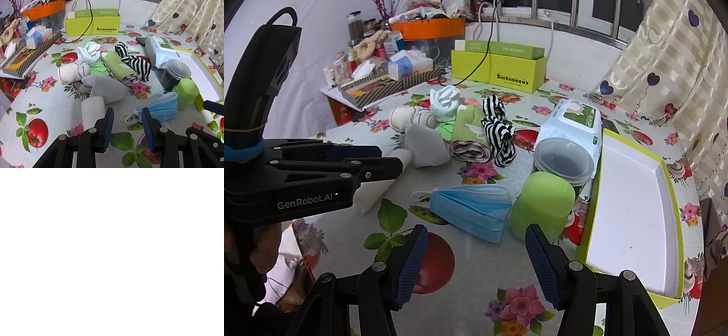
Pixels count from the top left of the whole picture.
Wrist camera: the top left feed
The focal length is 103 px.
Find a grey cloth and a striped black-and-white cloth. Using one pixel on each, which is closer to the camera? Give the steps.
Grey cloth: at (107, 87), depth ≈ 18.6 cm
Striped black-and-white cloth: at (137, 62), depth ≈ 23.3 cm
Comparison: 18.6 < 23.3
Closer: grey cloth
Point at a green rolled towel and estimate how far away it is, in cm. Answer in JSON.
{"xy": [119, 66], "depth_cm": 23.3}
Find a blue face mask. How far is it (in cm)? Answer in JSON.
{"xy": [161, 107], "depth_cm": 18.1}
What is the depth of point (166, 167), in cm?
4.2
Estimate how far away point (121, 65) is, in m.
0.24
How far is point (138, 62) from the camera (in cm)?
23.2
